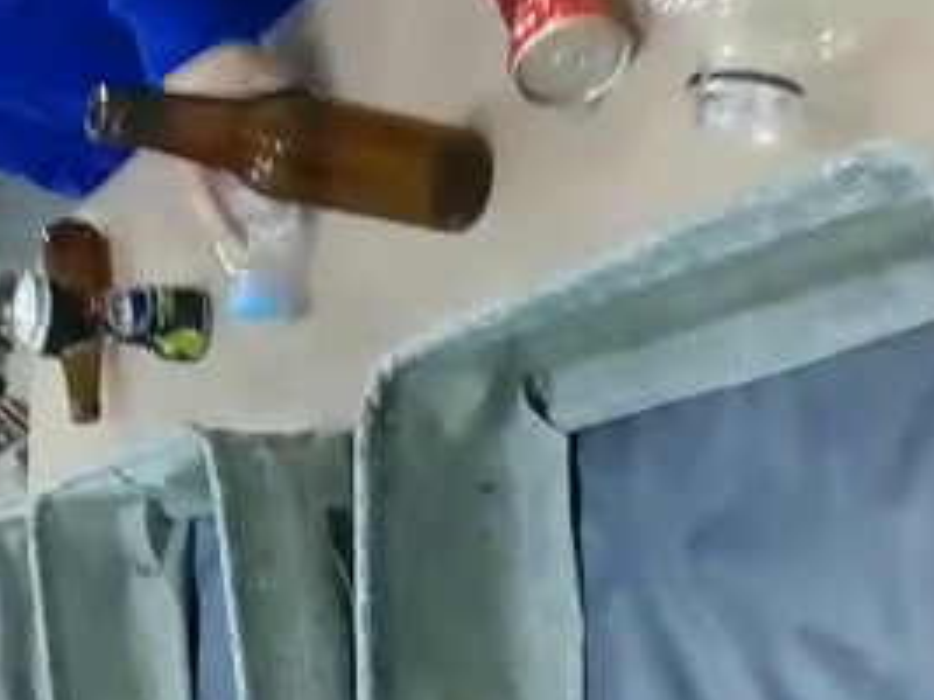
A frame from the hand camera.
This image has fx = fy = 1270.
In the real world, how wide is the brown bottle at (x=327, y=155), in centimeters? Somewhere near 4.8 centimeters.
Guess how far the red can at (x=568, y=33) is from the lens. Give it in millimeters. Its depth is about 494 millimeters.
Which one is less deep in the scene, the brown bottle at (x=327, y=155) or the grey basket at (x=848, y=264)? Closer: the grey basket
